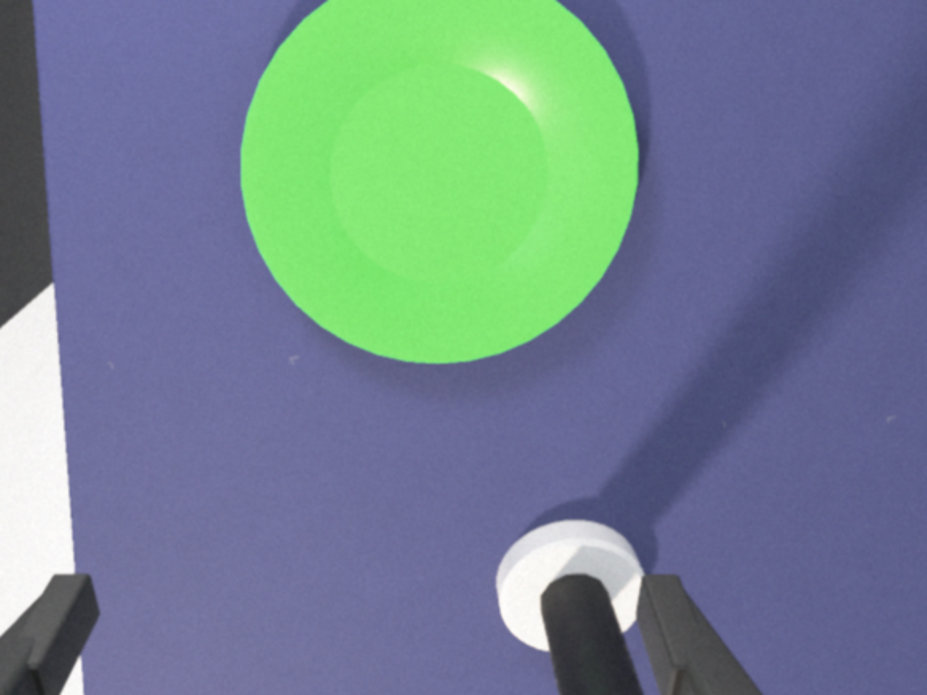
The distance from the gripper fingertips to the plate at (439, 164) is what in cm? Approximately 29.0 centimeters.
What's the distance to the point at (697, 91) from the camera position in cm? Approximately 37.4 centimeters.
What's the distance to the point at (525, 123) from the camera position in cm? Approximately 37.4 centimeters.
